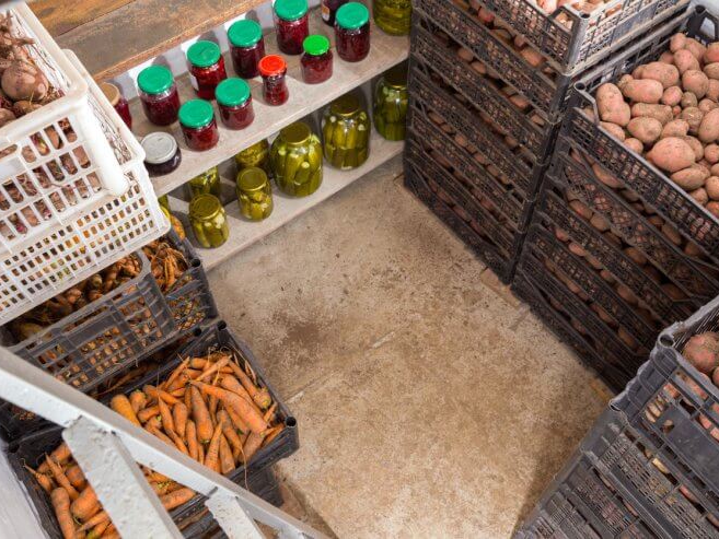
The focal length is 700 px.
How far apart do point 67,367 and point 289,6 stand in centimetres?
135

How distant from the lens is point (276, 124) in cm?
237

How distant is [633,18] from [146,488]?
177cm

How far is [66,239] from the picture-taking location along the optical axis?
1.78 meters

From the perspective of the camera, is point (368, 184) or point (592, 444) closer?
point (592, 444)

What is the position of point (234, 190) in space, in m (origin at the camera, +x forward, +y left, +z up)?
(2.90, 0.52, 0.33)

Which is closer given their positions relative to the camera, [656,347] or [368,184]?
[656,347]

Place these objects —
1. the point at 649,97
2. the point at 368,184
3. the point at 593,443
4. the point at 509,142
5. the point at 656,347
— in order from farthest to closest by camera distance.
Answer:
the point at 368,184
the point at 509,142
the point at 649,97
the point at 593,443
the point at 656,347

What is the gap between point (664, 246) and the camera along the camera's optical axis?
1945 mm

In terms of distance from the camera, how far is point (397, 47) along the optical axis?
256 centimetres

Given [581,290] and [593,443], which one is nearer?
[593,443]

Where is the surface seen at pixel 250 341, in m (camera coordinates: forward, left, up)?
(2.76, 0.43, -0.28)

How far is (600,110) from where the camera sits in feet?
6.51

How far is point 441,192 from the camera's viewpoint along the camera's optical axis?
9.59 ft

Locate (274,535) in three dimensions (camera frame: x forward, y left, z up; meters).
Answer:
(2.40, 0.29, -0.91)

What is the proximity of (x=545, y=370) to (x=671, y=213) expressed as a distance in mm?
997

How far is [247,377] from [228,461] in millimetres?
272

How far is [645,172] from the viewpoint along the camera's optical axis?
1.86 meters

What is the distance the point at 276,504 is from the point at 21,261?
3.90 feet

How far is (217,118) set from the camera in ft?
7.88

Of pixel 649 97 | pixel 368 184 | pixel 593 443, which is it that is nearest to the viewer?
pixel 593 443

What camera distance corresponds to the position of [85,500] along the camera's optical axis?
204cm

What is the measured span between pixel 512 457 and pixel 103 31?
198cm
